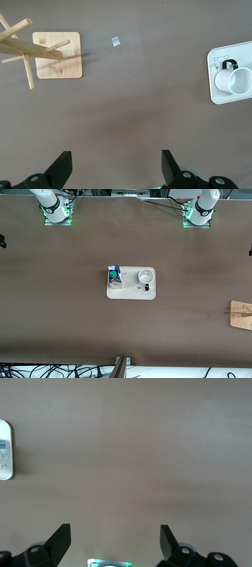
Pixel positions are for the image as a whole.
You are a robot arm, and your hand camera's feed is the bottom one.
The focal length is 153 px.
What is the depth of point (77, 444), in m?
0.555
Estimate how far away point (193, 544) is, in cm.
64.2
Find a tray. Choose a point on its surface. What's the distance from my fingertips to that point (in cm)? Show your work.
Where the fingertips would meet: pixel (116, 528), depth ≈ 16.4 cm
Tray: pixel (7, 470), depth ≈ 56.4 cm
Ahead = object depth - fingertip depth = 56.4 - 16.4 = 40.0 cm
Right of the fingertips ≈ -43.7 cm
Down from the fingertips ≈ -6.7 cm
Straight-line distance = sqrt(ahead^2 + right^2 + down^2) = sqrt(40.0^2 + (-43.7)^2 + (-6.7)^2) = 59.6 cm
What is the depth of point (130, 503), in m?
0.603
